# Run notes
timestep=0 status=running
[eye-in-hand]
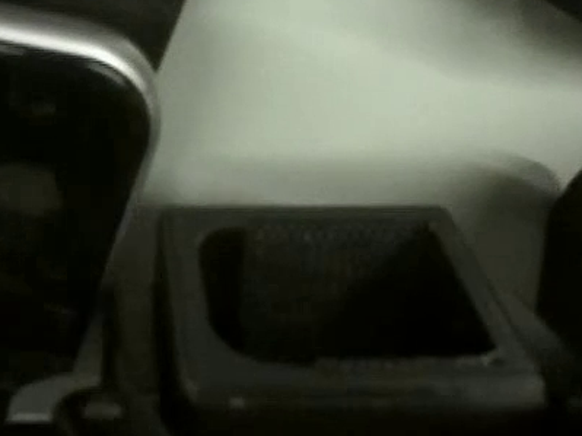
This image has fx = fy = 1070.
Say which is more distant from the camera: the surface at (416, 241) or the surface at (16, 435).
The surface at (416, 241).
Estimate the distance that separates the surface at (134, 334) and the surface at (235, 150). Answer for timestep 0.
~5.0 centimetres.
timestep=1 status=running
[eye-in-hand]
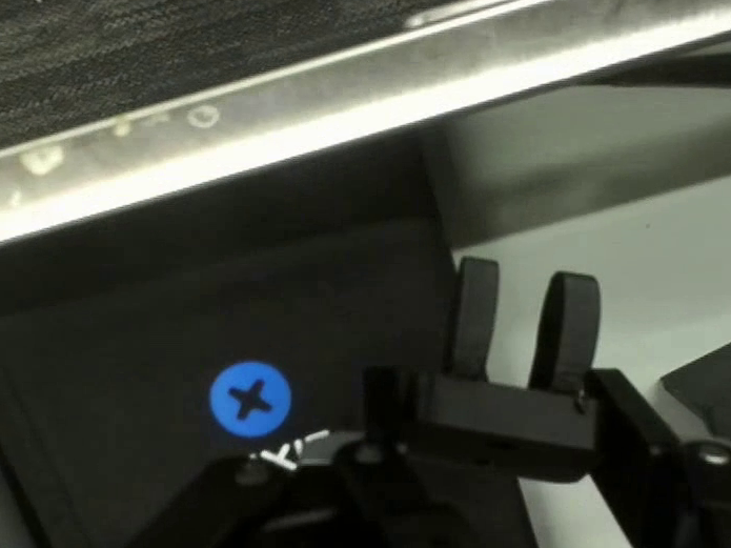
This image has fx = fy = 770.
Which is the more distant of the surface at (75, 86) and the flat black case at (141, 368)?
The surface at (75, 86).
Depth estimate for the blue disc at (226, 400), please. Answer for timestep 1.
~19.6 centimetres.
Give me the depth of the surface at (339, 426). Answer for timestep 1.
~20.1 centimetres.
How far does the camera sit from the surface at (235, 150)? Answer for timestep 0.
~18.5 centimetres.
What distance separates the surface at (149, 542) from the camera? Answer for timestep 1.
~10.1 centimetres.
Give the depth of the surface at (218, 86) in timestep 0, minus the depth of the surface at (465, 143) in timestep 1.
-3.9 centimetres.
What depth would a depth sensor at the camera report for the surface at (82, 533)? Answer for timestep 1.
~20.3 centimetres.
